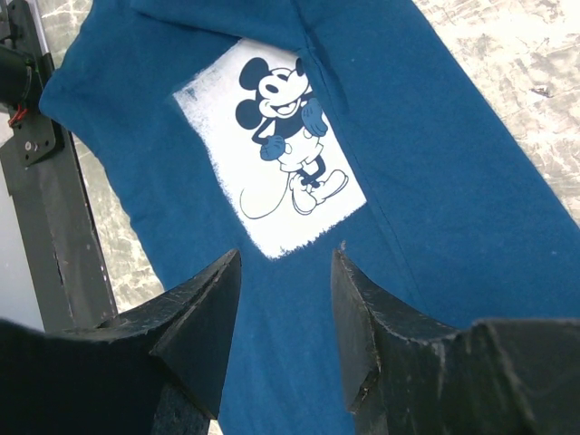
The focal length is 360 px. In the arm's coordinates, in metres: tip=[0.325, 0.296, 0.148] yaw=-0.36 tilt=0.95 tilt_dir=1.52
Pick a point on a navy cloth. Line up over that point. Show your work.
Navy cloth: at (459, 230)
Spot straight below the gripper: (359, 242)
Gap right in the image ≈ 0.069 m
Gap up in the image ≈ 0.010 m
Image right, in the arm's axes = (cos(yaw), sin(yaw)) = (cos(-0.36), sin(-0.36)) = (0.936, -0.352)
Image up, in the arm's axes = (-sin(yaw), cos(yaw)) = (0.352, 0.936)
Move = gap right · image right + gap up · image up = 0.069 · (0.936, -0.352) + 0.010 · (0.352, 0.936) = (0.068, -0.015) m
Goal = tip + move = (0.325, 0.296) + (0.068, -0.015) = (0.393, 0.281) m
Distance to move = √(0.068² + (-0.015)²) = 0.070 m
Lined up already (within 0.02 m)? 0.070 ≥ 0.02, so no
